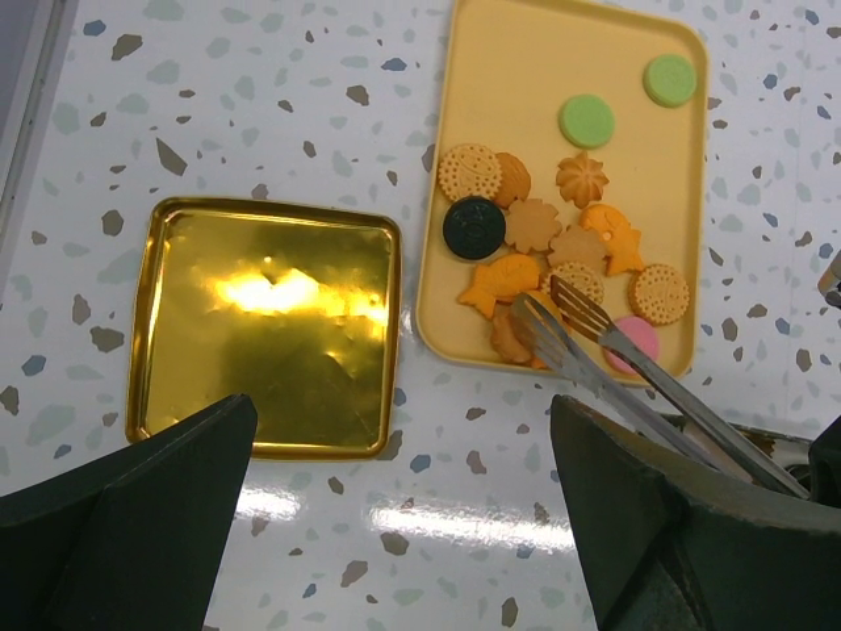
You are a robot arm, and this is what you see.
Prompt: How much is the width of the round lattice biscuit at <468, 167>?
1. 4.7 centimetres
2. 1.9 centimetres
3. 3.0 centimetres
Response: 1. 4.7 centimetres

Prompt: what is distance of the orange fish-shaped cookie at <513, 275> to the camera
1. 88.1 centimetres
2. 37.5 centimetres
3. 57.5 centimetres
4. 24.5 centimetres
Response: 2. 37.5 centimetres

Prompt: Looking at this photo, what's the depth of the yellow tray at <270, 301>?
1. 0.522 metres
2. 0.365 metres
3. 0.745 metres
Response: 2. 0.365 metres

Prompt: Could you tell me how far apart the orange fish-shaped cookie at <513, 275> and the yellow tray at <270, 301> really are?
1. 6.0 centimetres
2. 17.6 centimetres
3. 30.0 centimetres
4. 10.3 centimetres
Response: 2. 17.6 centimetres

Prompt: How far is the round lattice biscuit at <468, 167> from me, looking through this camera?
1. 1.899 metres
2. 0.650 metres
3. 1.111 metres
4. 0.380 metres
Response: 4. 0.380 metres

